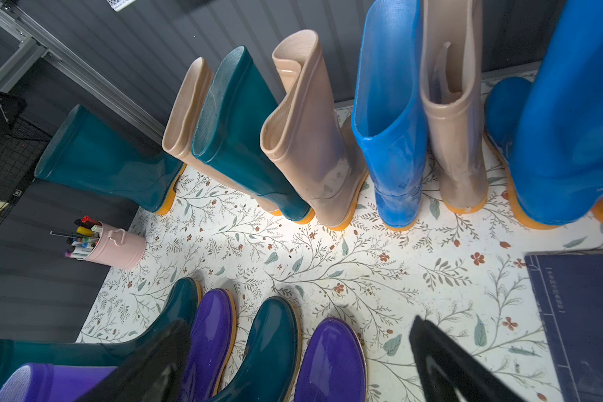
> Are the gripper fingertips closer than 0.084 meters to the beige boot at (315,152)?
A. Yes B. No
B.
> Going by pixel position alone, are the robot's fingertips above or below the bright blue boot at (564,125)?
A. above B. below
B.
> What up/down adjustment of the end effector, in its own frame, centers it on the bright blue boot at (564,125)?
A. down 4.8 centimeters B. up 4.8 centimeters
B.
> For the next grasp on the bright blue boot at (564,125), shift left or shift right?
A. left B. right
B.
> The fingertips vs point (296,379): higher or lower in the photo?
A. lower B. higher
B.
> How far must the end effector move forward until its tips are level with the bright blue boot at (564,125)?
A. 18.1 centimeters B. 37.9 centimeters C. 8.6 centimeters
A.
